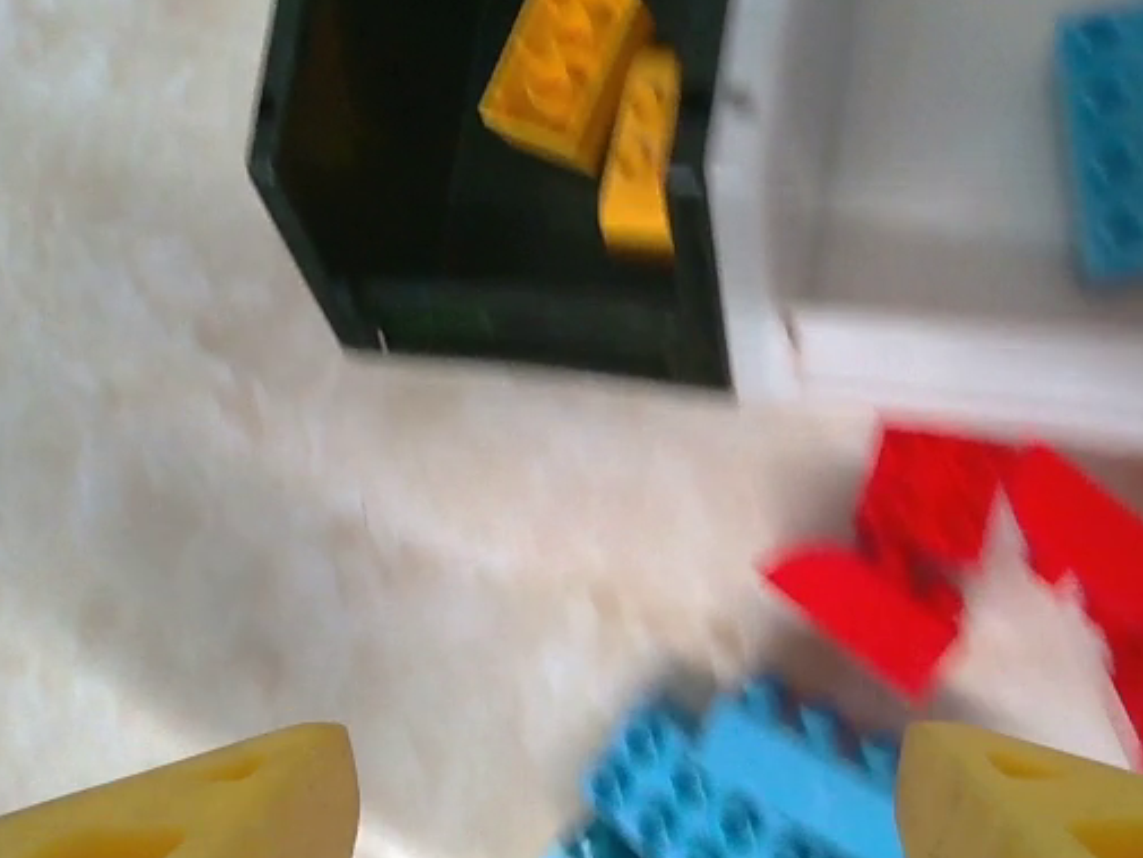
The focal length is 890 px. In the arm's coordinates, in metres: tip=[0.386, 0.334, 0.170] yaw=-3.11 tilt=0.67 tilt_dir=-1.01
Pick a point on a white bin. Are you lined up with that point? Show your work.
White bin: at (983, 342)
Where the gripper would land if it went straight down: (820, 637)
Gap right in the image ≈ 0.039 m
Gap up in the image ≈ 0.065 m
Image right, in the arm's axes = (cos(yaw), sin(yaw)) = (cos(-3.11), sin(-3.11)) = (-1.000, -0.032)
Image up, in the arm's axes = (-sin(yaw), cos(yaw)) = (0.032, -1.000)
Move = gap right × image right + gap up × image up = 0.039 × (-1.000, -0.032) + 0.065 × (0.032, -1.000) = (-0.037, -0.066) m
Goal = tip + move = (0.386, 0.334) + (-0.037, -0.066) = (0.349, 0.268) m
Distance to move = √((-0.037)² + (-0.066)²) = 0.076 m
Lined up (within 0.02 m)? 0.076 ≥ 0.02, so no
